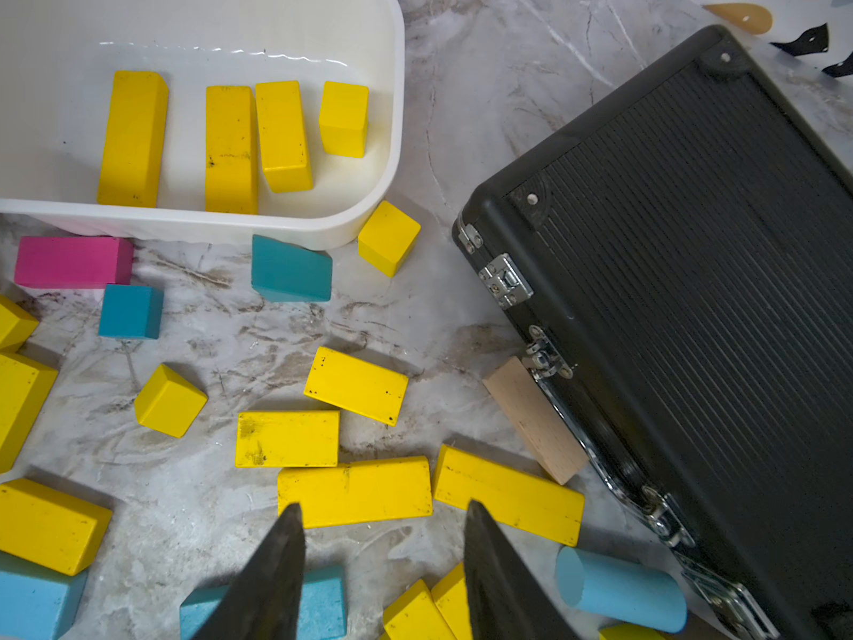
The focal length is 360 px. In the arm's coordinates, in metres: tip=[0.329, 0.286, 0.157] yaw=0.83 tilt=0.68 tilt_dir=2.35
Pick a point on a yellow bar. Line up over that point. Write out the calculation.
Yellow bar: at (354, 492)
Spot straight below the gripper: (378, 453)
Error right in the image ≈ -0.014 m
Error up in the image ≈ -0.018 m
Image right, in the arm's axes = (cos(yaw), sin(yaw)) = (cos(0.83), sin(0.83)) = (0.675, 0.738)
Image up, in the arm's axes = (-sin(yaw), cos(yaw)) = (-0.738, 0.675)
Move = error right × image right + error up × image up = -0.014 × (0.675, 0.738) + (-0.018) × (-0.738, 0.675) = (0.004, -0.022) m
New position = tip + move = (0.329, 0.286) + (0.004, -0.022) = (0.333, 0.264) m
Distance to move = √(0.004² + (-0.022)²) = 0.022 m
Lined up before moving (within 0.02 m)? 0.022 ≥ 0.02, so no
